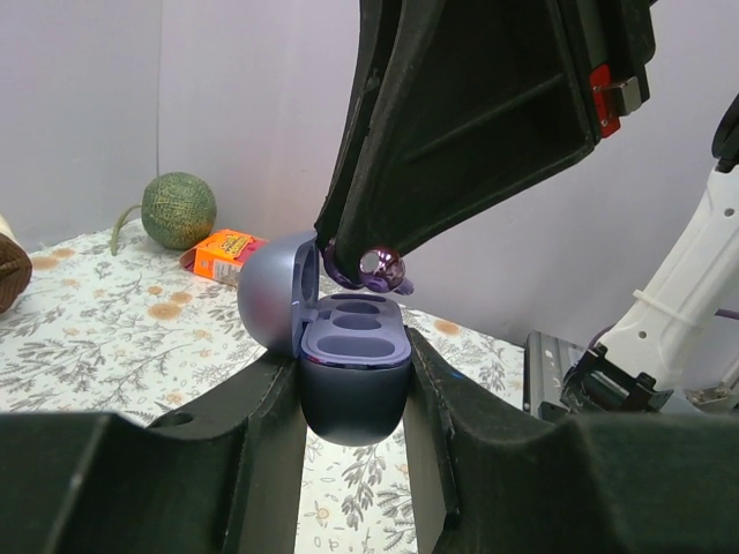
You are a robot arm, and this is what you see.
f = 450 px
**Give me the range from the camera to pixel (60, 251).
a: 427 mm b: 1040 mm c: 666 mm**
c

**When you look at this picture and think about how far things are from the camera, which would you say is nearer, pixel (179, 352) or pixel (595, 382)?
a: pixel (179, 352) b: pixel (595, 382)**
b

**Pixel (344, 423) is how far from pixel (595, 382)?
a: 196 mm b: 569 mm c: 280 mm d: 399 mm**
d

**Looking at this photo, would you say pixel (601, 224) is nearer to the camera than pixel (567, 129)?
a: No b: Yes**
a

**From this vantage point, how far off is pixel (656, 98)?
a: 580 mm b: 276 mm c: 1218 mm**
a

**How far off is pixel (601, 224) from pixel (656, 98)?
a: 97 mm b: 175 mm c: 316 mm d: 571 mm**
b

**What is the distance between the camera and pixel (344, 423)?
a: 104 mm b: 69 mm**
a

